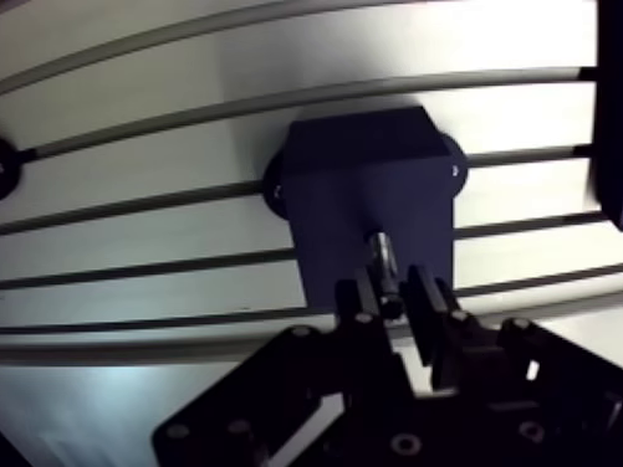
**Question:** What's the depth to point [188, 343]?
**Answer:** 35.6 centimeters

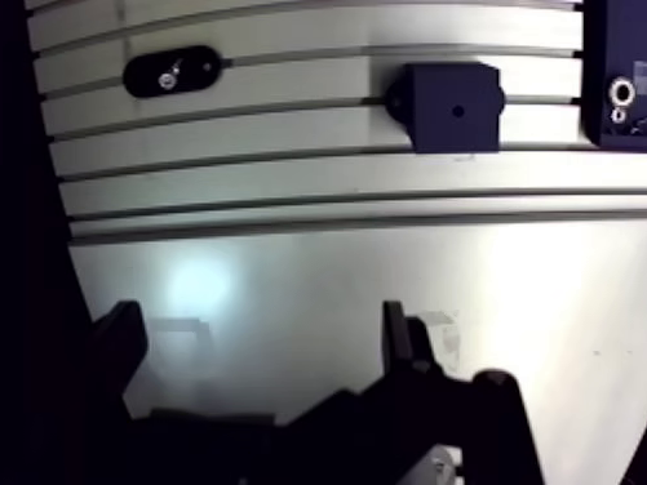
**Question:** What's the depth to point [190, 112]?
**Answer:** 48.9 centimeters

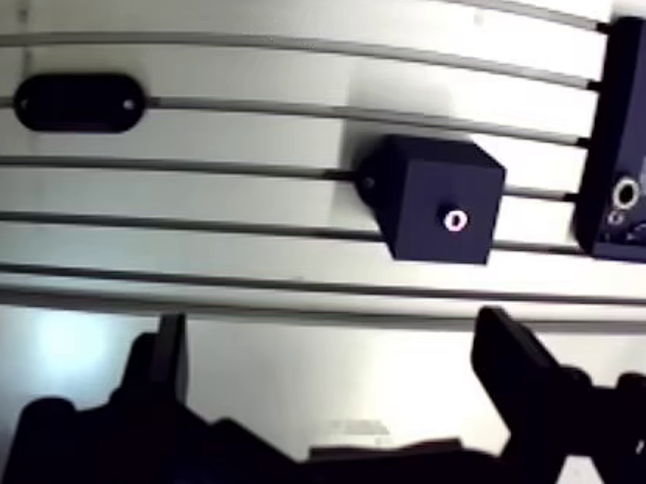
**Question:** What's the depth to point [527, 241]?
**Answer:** 51.1 centimeters

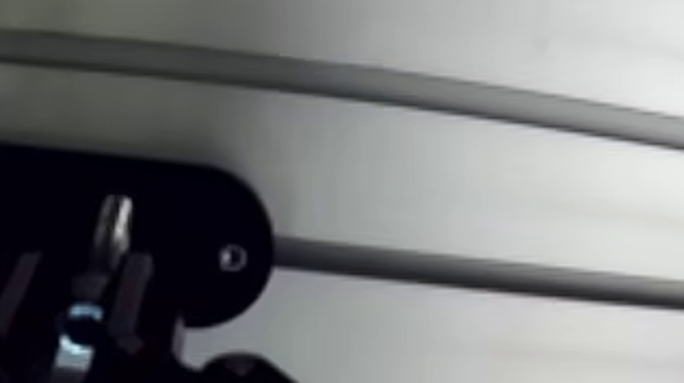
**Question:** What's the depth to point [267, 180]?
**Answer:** 23.0 centimeters

